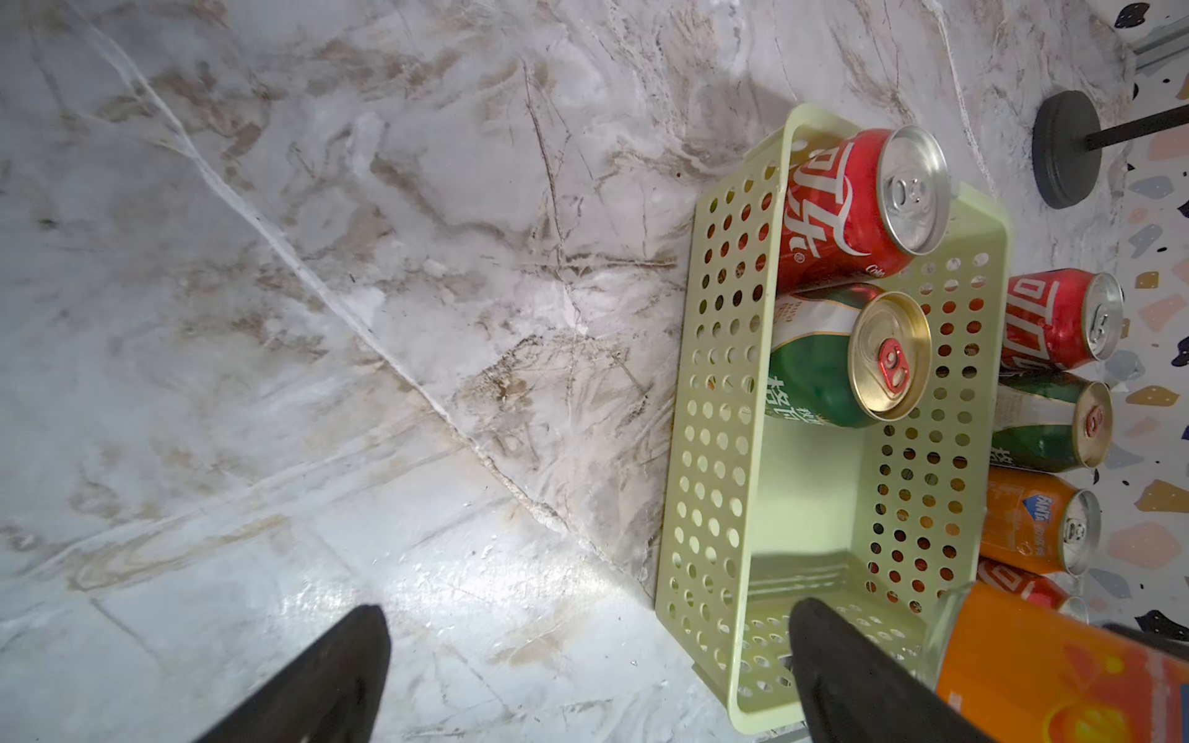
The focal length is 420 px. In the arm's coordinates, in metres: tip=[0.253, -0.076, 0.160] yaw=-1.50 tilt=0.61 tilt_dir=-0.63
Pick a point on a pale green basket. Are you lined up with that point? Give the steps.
Pale green basket: pixel (799, 506)
Going straight down, the gripper lands at: (478, 482)
Offset right in the image ≈ 0.243 m
Offset up in the image ≈ -0.040 m
Image right, in the arm's axes = (cos(yaw), sin(yaw)) = (cos(-1.50), sin(-1.50)) = (0.071, -0.997)
Image up, in the arm's axes = (-sin(yaw), cos(yaw)) = (0.997, 0.071)
Move = offset right × image right + offset up × image up = 0.243 × (0.071, -0.997) + (-0.040) × (0.997, 0.071) = (-0.023, -0.245) m
Target = tip + move = (0.253, -0.076) + (-0.023, -0.245) = (0.230, -0.321) m
Distance to move = √((-0.023)² + (-0.245)²) = 0.246 m
Lined up (within 0.02 m)? 0.246 ≥ 0.02, so no
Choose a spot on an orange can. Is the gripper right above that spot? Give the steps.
Orange can: pixel (1042, 527)
Going straight down, the gripper lands at: (478, 482)
Offset right in the image ≈ 0.335 m
Offset up in the image ≈ -0.037 m
Image right, in the arm's axes = (cos(yaw), sin(yaw)) = (cos(-1.50), sin(-1.50)) = (0.071, -0.997)
Image up, in the arm's axes = (-sin(yaw), cos(yaw)) = (0.997, 0.071)
Move = offset right × image right + offset up × image up = 0.335 × (0.071, -0.997) + (-0.037) × (0.997, 0.071) = (-0.013, -0.337) m
Target = tip + move = (0.253, -0.076) + (-0.013, -0.337) = (0.240, -0.413) m
Distance to move = √((-0.013)² + (-0.337)²) = 0.337 m
Lined up (within 0.02 m)? 0.337 ≥ 0.02, so no
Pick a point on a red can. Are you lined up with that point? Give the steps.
Red can: pixel (869, 189)
Going straight down, the gripper lands at: (478, 482)
Offset right in the image ≈ 0.145 m
Offset up in the image ≈ 0.128 m
Image right, in the arm's axes = (cos(yaw), sin(yaw)) = (cos(-1.50), sin(-1.50)) = (0.071, -0.997)
Image up, in the arm's axes = (-sin(yaw), cos(yaw)) = (0.997, 0.071)
Move = offset right × image right + offset up × image up = 0.145 × (0.071, -0.997) + 0.128 × (0.997, 0.071) = (0.138, -0.135) m
Target = tip + move = (0.253, -0.076) + (0.138, -0.135) = (0.391, -0.211) m
Distance to move = √(0.138² + (-0.135)²) = 0.193 m
Lined up (within 0.02 m)? 0.193 ≥ 0.02, so no
